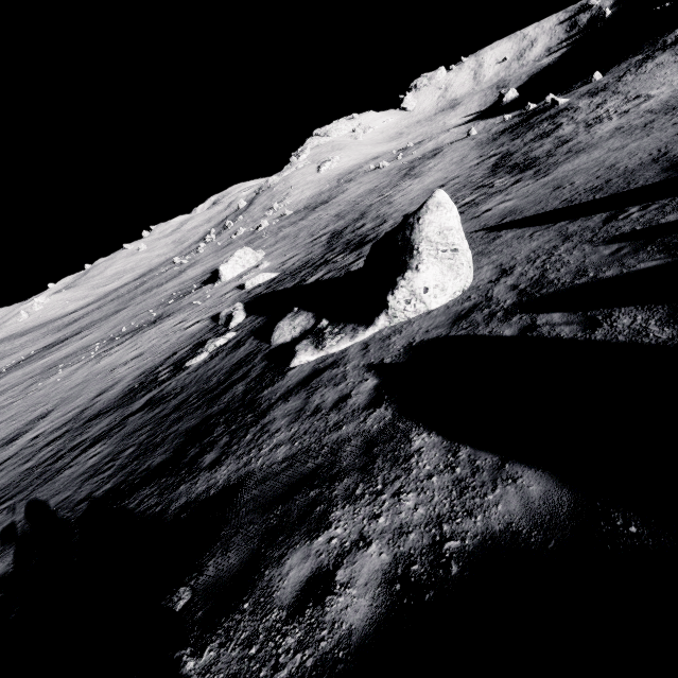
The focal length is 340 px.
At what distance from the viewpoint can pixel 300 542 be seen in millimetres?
4502

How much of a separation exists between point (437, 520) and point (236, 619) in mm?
2571

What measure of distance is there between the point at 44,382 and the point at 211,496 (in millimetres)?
31490

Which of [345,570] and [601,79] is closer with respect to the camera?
[345,570]

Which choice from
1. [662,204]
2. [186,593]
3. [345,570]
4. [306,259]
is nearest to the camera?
[345,570]

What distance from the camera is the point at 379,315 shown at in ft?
33.3

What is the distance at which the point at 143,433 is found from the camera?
478 inches

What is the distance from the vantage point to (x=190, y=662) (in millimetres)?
3584

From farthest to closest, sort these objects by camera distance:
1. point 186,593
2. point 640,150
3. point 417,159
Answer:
point 417,159 → point 640,150 → point 186,593

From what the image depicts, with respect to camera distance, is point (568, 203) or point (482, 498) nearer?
point (482, 498)

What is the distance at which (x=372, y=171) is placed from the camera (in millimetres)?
77108

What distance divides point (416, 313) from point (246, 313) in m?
14.2

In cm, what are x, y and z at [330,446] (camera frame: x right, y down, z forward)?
(-16, 203, 646)

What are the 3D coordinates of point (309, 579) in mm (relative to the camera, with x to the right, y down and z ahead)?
(-348, 2816, 3981)

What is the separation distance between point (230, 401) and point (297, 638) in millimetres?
8025

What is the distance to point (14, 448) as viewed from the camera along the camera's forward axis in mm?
18048

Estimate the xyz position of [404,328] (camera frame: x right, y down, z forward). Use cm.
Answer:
(183, -30, 946)

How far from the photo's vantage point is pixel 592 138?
75.7ft

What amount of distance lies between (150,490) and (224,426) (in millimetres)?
2243

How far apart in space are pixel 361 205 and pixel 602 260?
39575 mm

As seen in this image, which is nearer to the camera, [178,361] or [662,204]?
[662,204]

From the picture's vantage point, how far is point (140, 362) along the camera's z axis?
74.4 feet

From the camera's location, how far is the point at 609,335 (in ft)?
18.3
